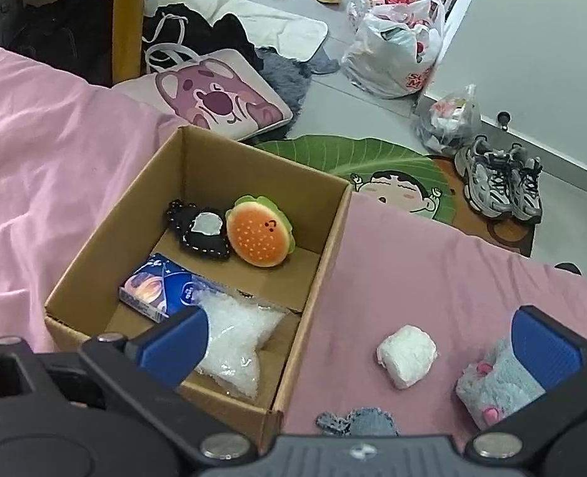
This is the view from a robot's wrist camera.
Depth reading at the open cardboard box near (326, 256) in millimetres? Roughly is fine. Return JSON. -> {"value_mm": 302}
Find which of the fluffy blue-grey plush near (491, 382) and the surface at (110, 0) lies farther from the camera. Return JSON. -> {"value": "surface at (110, 0)"}
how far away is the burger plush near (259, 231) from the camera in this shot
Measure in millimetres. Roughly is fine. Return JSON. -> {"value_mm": 368}
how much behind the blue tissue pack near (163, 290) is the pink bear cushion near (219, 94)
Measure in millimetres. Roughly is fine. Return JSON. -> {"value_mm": 704}
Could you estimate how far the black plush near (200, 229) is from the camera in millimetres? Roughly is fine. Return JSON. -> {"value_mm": 380}
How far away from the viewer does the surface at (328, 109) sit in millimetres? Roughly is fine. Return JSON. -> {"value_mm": 1260}
